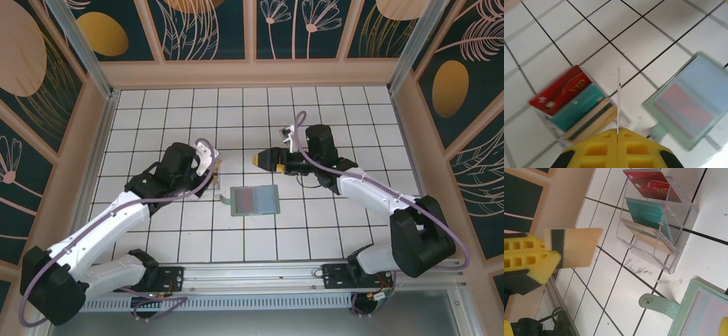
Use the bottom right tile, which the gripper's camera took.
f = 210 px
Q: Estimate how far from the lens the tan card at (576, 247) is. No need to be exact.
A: about 8 in
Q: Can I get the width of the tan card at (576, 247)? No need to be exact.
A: about 2 in
